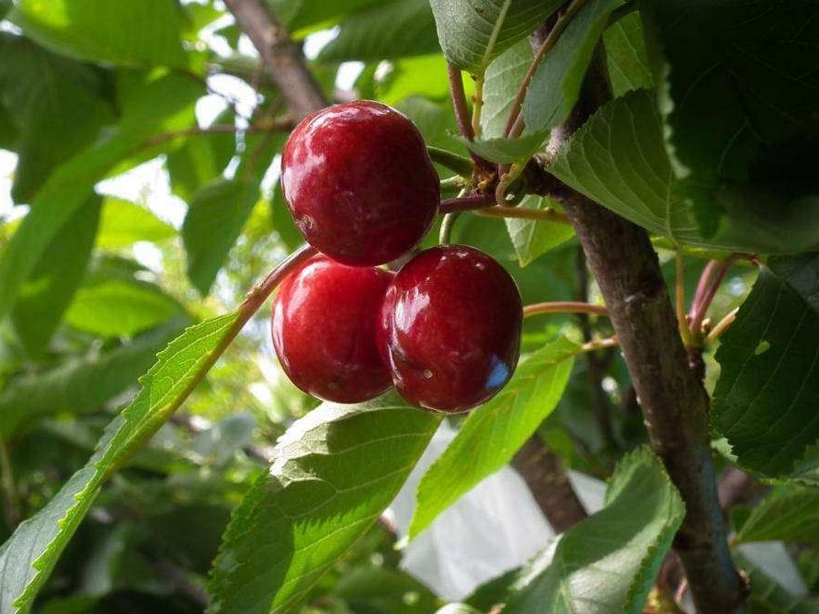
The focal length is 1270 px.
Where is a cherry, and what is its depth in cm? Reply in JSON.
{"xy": [451, 329], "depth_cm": 17.1}
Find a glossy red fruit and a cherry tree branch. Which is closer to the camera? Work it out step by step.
Glossy red fruit: at (360, 183), depth ~ 16.6 cm
Cherry tree branch: at (660, 393), depth ~ 19.2 cm
Depths: 16.6 < 19.2
Closer to the camera: glossy red fruit
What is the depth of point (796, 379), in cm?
17.1
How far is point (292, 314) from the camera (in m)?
0.192
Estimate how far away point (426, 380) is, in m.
0.176
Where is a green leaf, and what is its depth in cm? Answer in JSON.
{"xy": [72, 503], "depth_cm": 17.1}
